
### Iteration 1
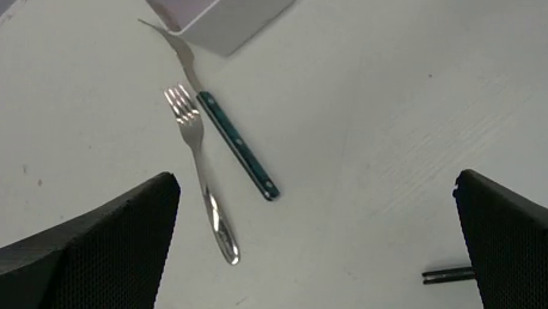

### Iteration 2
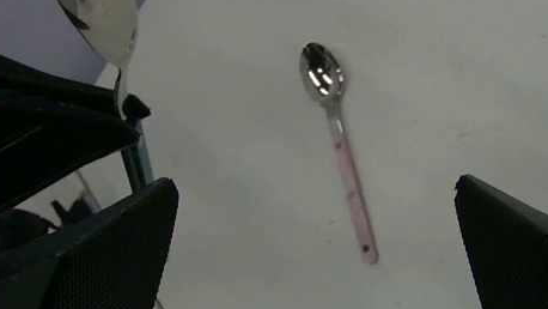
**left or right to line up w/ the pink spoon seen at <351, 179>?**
Right.

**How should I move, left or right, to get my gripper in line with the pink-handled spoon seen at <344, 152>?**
Right.

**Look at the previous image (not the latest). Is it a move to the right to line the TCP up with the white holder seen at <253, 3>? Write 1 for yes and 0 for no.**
0

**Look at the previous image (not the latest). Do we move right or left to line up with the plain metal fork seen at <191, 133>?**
Left.

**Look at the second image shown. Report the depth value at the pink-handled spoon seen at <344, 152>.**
~424 mm.

